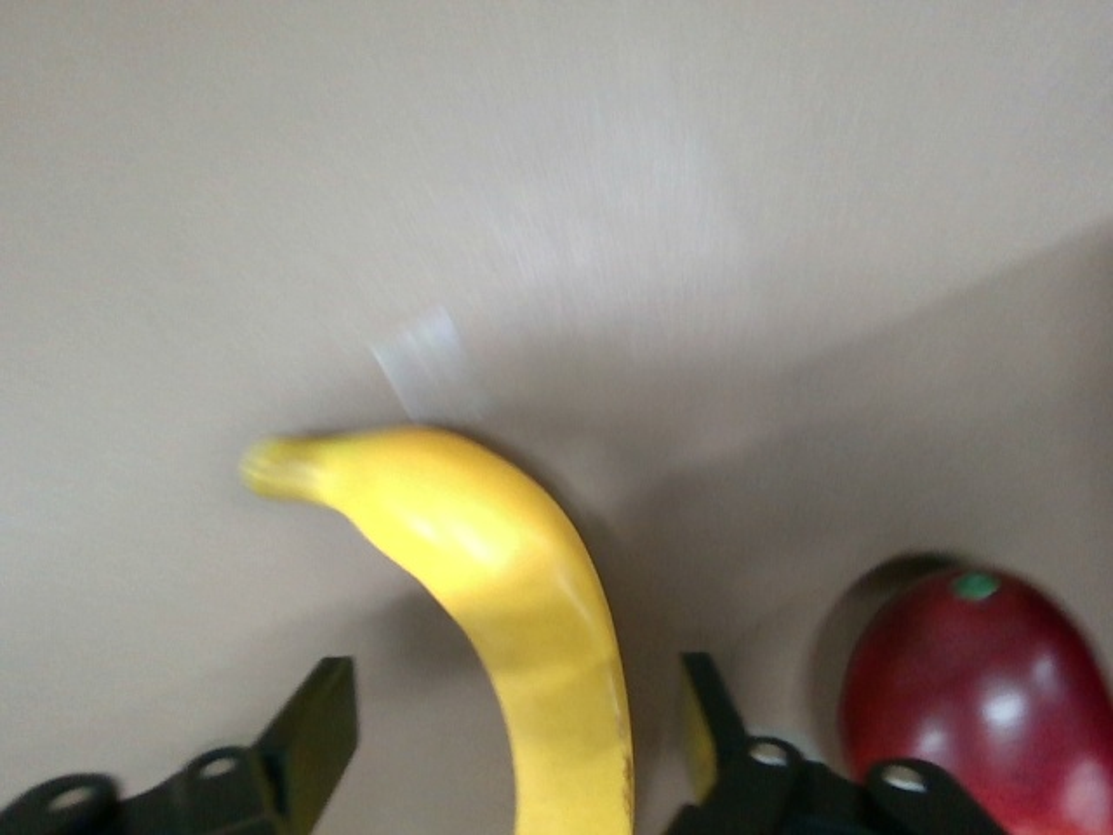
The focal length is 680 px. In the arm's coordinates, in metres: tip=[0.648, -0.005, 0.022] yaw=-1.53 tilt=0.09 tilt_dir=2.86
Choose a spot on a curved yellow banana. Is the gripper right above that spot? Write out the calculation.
Curved yellow banana: at (439, 503)
Going straight down, the gripper lands at: (519, 679)
Offset right in the picture ≈ -0.019 m
Offset up in the picture ≈ 0.042 m
Picture right, in the arm's axes = (cos(yaw), sin(yaw)) = (cos(-1.53), sin(-1.53)) = (0.041, -0.999)
Picture up, in the arm's axes = (-sin(yaw), cos(yaw)) = (0.999, 0.041)
Move = offset right × picture right + offset up × picture up = -0.019 × (0.041, -0.999) + 0.042 × (0.999, 0.041) = (0.041, 0.021) m
Target = tip + move = (0.648, -0.005) + (0.041, 0.021) = (0.689, 0.016) m
Length of the move = √(0.041² + 0.021²) = 0.046 m
Lined up (within 0.02 m)? 0.046 ≥ 0.02, so no
